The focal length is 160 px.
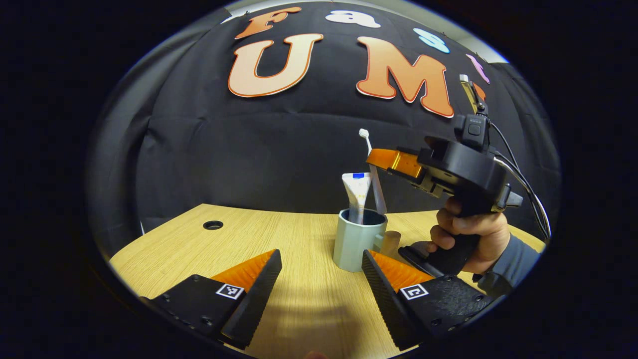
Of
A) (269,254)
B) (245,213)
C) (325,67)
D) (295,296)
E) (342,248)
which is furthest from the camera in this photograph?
(245,213)

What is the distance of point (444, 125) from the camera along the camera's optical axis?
412 mm

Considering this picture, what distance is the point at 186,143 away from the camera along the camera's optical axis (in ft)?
1.36

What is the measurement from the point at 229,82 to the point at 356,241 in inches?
23.98

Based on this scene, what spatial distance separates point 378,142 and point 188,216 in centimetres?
66.4

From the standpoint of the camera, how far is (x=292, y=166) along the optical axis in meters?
0.46

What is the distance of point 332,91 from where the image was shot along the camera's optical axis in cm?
38.1

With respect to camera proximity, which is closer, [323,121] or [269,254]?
[269,254]

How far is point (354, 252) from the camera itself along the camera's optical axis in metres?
0.23

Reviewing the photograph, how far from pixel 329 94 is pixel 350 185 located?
12.49 inches

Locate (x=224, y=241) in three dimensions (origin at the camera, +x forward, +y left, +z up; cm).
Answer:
(30.3, 22.2, -15.5)

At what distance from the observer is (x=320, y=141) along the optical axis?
0.43m

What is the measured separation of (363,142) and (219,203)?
1.785 ft

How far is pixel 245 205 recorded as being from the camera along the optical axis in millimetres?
497

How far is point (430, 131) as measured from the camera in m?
0.42

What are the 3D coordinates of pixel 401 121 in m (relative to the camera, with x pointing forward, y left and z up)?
(0.412, -0.255, 0.213)

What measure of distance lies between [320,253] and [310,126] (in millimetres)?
362

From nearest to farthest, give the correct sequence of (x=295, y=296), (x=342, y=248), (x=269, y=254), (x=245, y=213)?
(x=269, y=254) → (x=295, y=296) → (x=342, y=248) → (x=245, y=213)

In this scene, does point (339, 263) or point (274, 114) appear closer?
point (339, 263)

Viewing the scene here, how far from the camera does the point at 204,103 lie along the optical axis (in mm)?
382

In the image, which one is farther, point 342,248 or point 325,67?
point 325,67

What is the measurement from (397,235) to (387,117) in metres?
0.38

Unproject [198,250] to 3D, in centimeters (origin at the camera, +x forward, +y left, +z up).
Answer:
(24.1, 26.2, -16.8)
